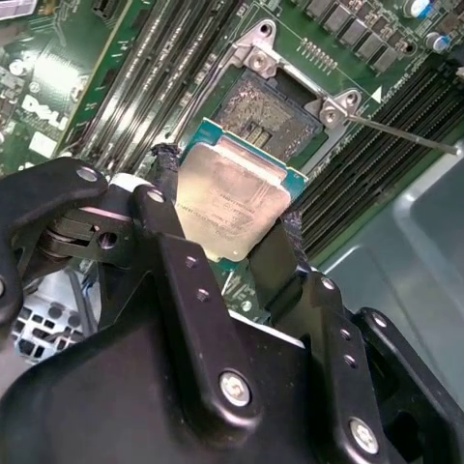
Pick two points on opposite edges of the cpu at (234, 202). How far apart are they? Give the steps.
Physical size ≈ 4.3 cm
Edge pixels: (178, 169), (272, 225)
Size in pixels = √((272 - 178)² + (225 - 169)²) = 109 px
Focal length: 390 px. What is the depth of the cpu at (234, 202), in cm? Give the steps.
Depth = focal length · physical size / size in pixels = 390 · 4.3 / 109 = 15.4 cm
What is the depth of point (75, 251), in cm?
10.2
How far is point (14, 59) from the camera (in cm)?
19.1
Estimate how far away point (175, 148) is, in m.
0.147
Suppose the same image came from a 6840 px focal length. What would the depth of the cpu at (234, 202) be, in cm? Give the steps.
Depth = focal length · physical size / size in pixels = 6840 · 4.3 / 109 = 269.8 cm
